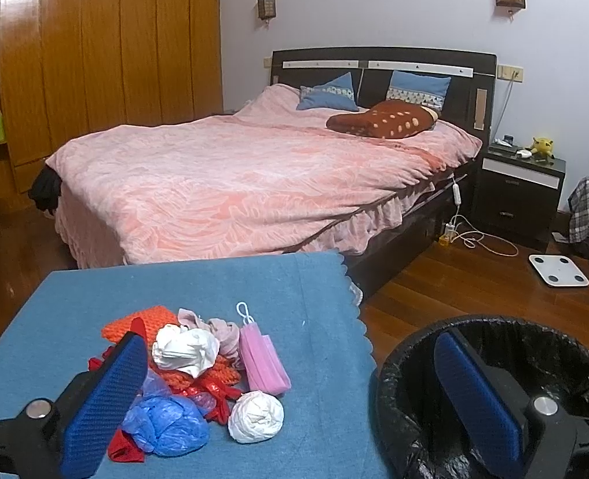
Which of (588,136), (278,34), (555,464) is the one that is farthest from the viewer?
(278,34)

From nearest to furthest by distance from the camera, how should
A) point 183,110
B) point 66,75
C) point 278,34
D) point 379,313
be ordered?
1. point 379,313
2. point 66,75
3. point 278,34
4. point 183,110

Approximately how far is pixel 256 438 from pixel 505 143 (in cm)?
217.3

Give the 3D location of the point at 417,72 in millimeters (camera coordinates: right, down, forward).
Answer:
(817, -1099, 2073)

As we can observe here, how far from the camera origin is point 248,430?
1.028 ft

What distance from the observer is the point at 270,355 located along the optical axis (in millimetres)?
392

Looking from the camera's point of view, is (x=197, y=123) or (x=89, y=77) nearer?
(x=197, y=123)

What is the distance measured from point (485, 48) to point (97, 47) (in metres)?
3.049

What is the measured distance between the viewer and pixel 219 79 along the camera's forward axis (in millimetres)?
3501

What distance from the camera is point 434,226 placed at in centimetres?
169.2

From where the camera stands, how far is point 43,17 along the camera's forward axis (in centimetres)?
195.0

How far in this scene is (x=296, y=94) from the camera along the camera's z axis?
2.592 metres

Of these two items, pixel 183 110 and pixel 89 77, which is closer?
pixel 89 77

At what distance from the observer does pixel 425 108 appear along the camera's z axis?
186.0 cm

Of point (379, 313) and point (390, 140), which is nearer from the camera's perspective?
point (379, 313)

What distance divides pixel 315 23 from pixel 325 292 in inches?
105.87

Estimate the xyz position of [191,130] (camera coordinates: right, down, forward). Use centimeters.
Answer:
(-58.5, -61.9, 189.5)

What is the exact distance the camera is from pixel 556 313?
3.854 ft

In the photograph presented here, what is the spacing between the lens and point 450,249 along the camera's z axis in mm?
1688

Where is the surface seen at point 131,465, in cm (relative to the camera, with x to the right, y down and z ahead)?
(-16.7, 23.5, 28.4)

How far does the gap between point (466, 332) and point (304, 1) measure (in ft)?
9.690

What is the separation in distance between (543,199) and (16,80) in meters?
3.758

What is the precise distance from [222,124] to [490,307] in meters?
1.757
